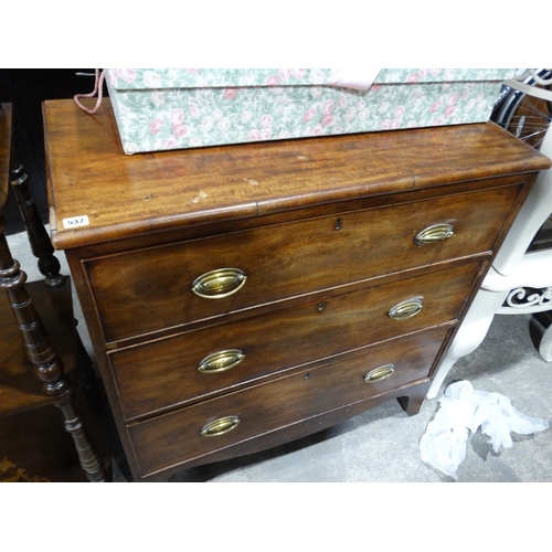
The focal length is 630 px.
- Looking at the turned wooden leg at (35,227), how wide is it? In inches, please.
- 1.6 inches.
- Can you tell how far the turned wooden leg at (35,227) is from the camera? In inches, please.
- 55.2 inches.
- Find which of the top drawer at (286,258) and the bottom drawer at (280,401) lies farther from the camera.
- The bottom drawer.
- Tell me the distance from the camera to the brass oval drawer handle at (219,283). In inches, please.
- 43.1 inches.
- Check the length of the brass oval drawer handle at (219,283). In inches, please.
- 3.8 inches.
